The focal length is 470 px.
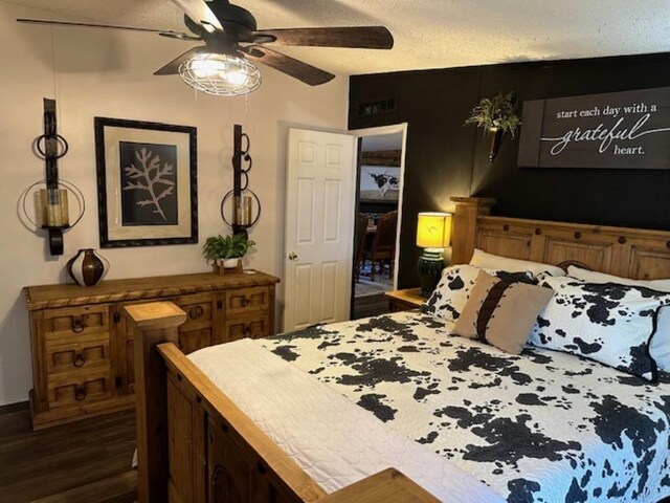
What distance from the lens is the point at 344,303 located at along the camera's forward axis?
4793 mm

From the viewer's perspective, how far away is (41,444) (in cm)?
277

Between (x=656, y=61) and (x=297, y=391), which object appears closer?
(x=297, y=391)

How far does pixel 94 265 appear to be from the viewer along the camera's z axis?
317 cm

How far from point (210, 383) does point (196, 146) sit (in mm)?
2504

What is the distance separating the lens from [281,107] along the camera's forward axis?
13.6ft

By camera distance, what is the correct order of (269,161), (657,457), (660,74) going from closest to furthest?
(657,457) < (660,74) < (269,161)

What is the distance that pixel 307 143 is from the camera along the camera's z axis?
4.25 m

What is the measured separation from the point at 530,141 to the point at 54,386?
346 cm

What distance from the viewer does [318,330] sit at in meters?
2.63

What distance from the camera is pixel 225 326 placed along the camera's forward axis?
3588mm

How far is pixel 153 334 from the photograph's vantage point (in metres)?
1.98

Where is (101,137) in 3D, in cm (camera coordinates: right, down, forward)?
(-164, -80, 331)

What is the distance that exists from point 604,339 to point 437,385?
0.93 meters

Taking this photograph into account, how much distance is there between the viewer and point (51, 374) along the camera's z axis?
2914mm

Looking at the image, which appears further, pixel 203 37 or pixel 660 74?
pixel 660 74

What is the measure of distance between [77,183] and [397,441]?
2.88 meters

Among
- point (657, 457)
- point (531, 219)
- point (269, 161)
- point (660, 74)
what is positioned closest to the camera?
point (657, 457)

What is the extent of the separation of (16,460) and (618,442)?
2.97 meters

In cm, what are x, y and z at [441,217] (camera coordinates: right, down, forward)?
(80, -26, 354)

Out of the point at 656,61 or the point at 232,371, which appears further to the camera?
the point at 656,61

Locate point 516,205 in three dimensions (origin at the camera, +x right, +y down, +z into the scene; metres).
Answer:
(1.29, -0.32, 3.33)

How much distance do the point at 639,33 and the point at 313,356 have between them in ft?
7.56
